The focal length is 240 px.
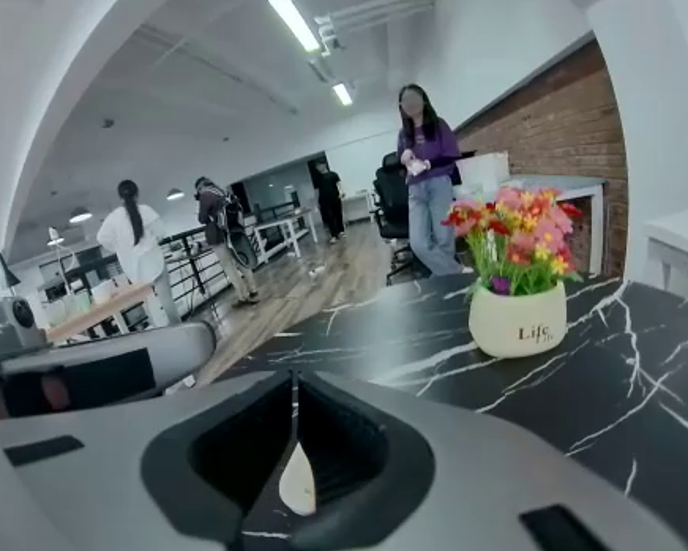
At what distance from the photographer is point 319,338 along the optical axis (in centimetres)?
40.1

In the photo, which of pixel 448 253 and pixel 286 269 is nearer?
pixel 448 253

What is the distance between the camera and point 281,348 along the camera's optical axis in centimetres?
39.4

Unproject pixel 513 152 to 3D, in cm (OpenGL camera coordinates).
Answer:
(158.2, 106.1, -183.7)

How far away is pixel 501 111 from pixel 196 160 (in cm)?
589.1

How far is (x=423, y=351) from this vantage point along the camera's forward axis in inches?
12.61

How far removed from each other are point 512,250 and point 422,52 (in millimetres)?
4168

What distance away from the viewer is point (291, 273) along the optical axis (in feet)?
10.928

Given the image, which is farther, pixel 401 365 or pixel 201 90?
pixel 201 90

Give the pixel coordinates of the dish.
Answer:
(297, 477)

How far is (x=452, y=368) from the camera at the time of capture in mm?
279

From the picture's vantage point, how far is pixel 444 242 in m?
1.678

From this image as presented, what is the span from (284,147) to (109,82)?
398.7 cm

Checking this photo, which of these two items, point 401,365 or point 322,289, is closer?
point 401,365

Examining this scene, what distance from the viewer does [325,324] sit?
1.444 feet

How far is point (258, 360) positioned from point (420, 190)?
1.559 metres

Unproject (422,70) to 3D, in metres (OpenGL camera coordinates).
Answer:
(1.381, 3.193, -3.023)

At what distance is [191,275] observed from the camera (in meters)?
2.610
